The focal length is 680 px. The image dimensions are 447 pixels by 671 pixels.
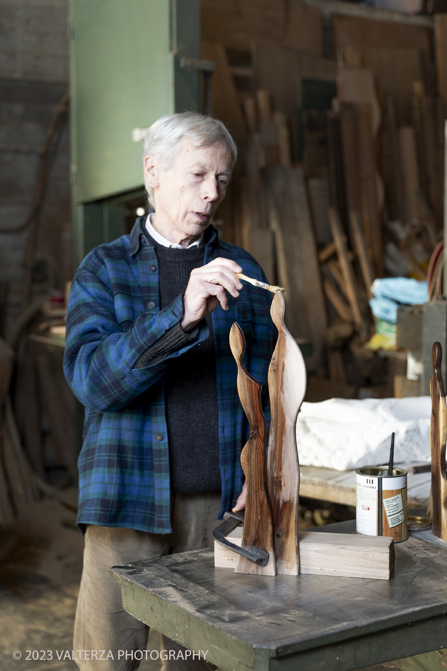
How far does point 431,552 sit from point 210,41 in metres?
5.09

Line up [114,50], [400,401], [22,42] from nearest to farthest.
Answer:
[400,401] → [114,50] → [22,42]

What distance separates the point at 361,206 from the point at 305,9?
1927 mm

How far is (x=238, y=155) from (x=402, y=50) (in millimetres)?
1963

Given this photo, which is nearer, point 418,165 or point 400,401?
point 400,401

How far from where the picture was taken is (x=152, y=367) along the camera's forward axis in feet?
4.33

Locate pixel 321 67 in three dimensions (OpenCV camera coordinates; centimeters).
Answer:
(84, -230, 585)

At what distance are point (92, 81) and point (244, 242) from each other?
2.06m

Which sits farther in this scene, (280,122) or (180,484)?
(280,122)

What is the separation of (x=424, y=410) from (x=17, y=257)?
12.7ft

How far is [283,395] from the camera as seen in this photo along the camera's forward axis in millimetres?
1185

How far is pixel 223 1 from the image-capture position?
5.56m

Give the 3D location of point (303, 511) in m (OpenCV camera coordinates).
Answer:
(0.36, 0.78, 3.02)

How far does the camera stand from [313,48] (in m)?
5.93

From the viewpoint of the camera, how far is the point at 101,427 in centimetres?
152

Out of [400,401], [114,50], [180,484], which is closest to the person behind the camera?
[180,484]

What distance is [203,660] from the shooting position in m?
1.70

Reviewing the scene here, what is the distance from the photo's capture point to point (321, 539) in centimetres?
122

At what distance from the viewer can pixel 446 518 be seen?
1380 millimetres

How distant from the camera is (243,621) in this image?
1.00 meters

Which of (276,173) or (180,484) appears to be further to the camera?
(276,173)

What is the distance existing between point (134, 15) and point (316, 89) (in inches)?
121

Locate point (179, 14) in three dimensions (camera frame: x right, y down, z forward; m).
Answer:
(-0.17, -1.25, 2.66)
